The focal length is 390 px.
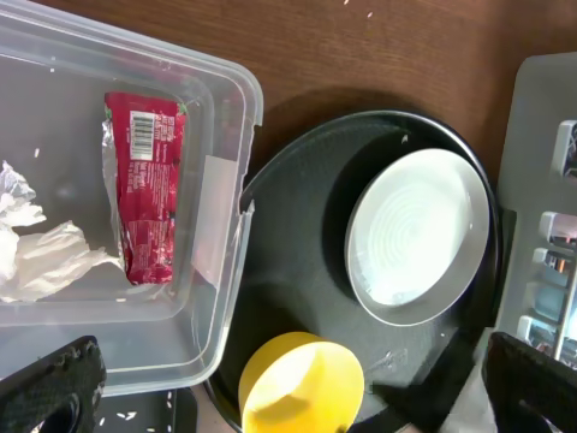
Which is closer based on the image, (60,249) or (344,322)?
(60,249)

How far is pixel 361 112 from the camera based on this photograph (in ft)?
1.125

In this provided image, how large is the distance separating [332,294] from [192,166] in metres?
0.186

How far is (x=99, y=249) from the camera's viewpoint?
0.890 ft

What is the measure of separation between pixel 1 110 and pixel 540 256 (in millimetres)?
501

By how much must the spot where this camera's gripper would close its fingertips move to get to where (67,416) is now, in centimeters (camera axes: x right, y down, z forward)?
(-4.8, 0.9, -1.2)

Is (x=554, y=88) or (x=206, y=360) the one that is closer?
(x=206, y=360)

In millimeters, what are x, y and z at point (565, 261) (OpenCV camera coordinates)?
(292, 48, 402)

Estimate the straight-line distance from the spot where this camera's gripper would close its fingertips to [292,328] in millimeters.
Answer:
292

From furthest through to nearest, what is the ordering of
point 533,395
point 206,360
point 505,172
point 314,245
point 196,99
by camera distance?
point 505,172
point 314,245
point 196,99
point 206,360
point 533,395

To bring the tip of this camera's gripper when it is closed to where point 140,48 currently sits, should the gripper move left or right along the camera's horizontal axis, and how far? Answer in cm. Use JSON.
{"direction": "left", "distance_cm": 7.2}

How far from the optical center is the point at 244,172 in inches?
8.88

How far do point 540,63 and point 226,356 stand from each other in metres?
0.453

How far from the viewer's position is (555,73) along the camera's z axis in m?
0.405

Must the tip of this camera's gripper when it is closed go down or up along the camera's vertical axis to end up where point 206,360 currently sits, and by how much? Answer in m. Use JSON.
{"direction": "down", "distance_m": 0.053}

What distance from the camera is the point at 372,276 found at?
401 millimetres

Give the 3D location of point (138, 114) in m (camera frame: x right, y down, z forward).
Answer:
(-0.104, -0.070, 0.272)

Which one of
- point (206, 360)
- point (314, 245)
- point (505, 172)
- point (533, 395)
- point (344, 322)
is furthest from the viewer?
point (505, 172)

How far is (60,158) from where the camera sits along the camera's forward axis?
0.872 ft

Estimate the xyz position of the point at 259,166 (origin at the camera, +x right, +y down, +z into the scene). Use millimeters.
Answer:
(-25, -42, 333)

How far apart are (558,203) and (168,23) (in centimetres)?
40.9

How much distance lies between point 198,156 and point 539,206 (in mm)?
364

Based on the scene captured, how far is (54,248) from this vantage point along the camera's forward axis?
0.256 meters

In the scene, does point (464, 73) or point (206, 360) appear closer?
point (206, 360)

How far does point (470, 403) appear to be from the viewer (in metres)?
0.490

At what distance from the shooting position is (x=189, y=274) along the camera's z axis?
0.313 meters

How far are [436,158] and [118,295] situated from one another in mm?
319
